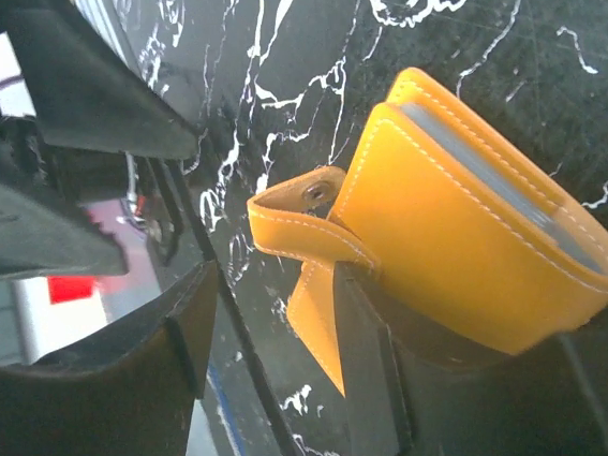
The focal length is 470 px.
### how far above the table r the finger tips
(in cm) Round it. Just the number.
4

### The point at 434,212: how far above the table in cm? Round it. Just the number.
2

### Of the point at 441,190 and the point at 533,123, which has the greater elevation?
point at 441,190

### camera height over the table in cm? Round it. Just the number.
11

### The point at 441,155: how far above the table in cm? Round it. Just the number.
2

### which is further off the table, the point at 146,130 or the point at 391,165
point at 146,130

